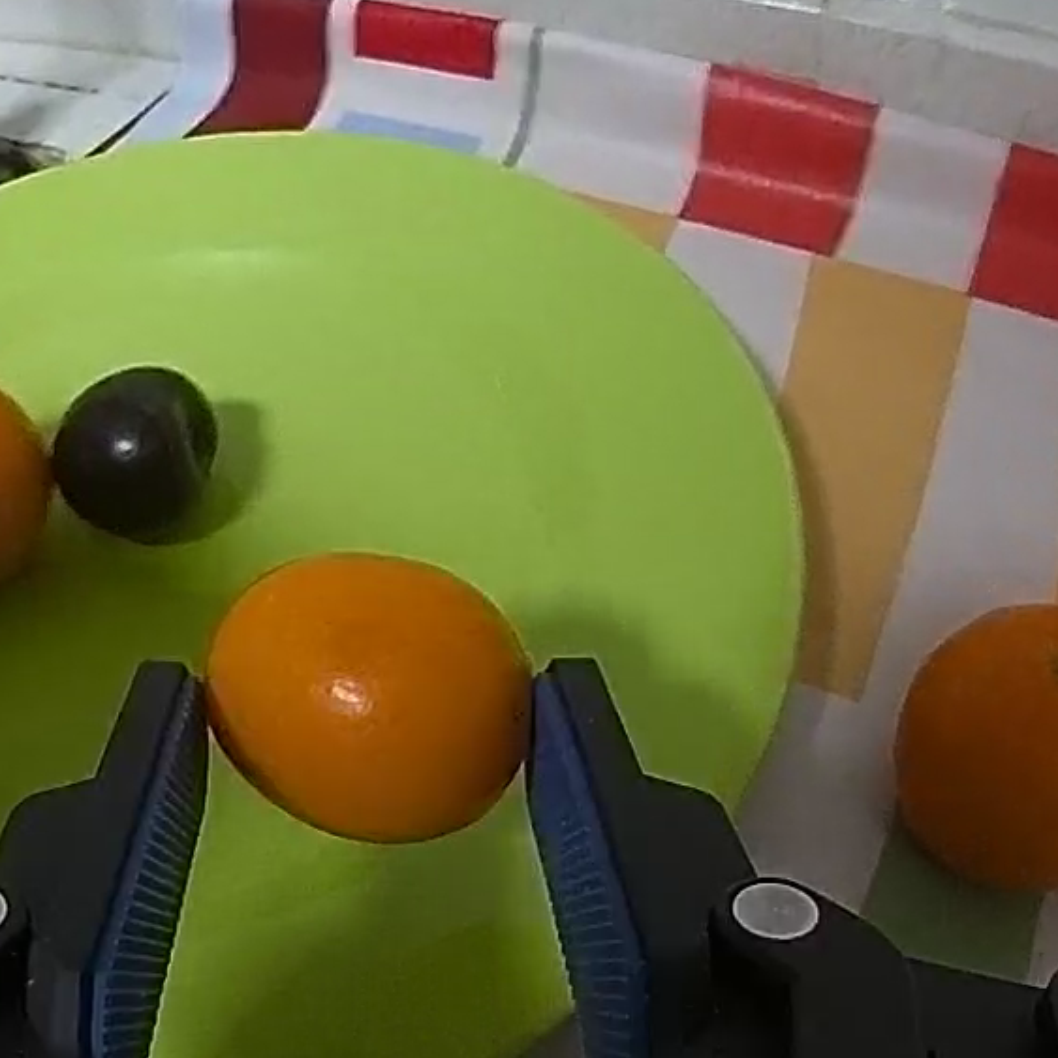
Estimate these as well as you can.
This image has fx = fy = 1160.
Measured in 3D, the distance from the lime-green plate at pixel column 444, row 292 to the dark plum at pixel column 134, row 451 is 7.4 centimetres.
Of the lime-green plate at pixel column 444, row 292 and the dark plum at pixel column 134, row 451, the shallower in depth is the dark plum.
To grasp the dark plum at pixel column 134, row 451, the gripper must open about 2.8 centimetres.
